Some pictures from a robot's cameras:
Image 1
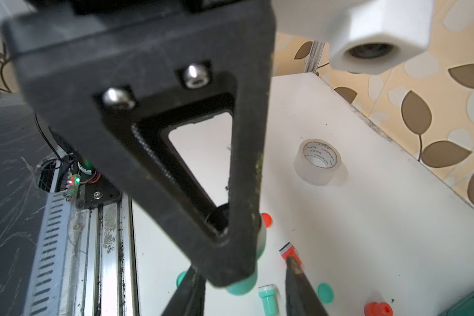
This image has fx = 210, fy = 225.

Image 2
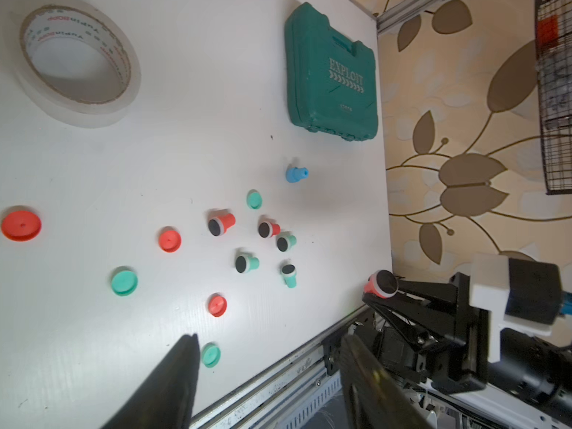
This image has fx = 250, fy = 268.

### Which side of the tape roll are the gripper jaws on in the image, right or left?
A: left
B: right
B

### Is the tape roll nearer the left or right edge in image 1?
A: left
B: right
B

